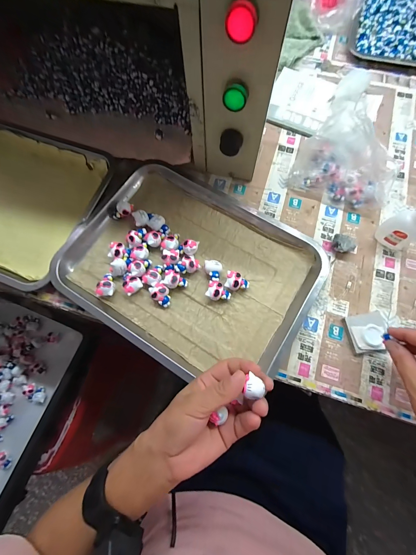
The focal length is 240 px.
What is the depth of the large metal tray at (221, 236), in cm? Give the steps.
Opposite edges: (81, 227), (294, 339)
Actual size ≈ 35.7 cm
Size in pixels = sqrt((294 - 81)^2 + (339 - 227)^2) = 241 px
Distance from the camera = focal length * actual size / size in pixels = 240 * 35.7 / 241 = 35.6 cm
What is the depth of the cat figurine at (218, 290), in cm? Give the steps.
Opposite edges: (204, 293), (230, 293)
Actual size ≈ 3.7 cm
Size in pixels = 230 - 204 = 26 px
Distance from the camera = focal length * actual size / size in pixels = 240 * 3.7 / 26 = 34.2 cm
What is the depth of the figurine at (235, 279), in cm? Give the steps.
Opposite edges: (224, 284), (249, 284)
Actual size ≈ 3.6 cm
Size in pixels = 249 - 224 = 25 px
Distance from the camera = focal length * actual size / size in pixels = 240 * 3.6 / 25 = 34.6 cm
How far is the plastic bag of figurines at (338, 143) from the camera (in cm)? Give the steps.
Opposite edges: (363, 69), (306, 190)
Actual size ≈ 20.1 cm
Size in pixels = sqrt((363 - 306)^2 + (190 - 69)^2) = 134 px
Distance from the camera = focal length * actual size / size in pixels = 240 * 20.1 / 134 = 36.0 cm
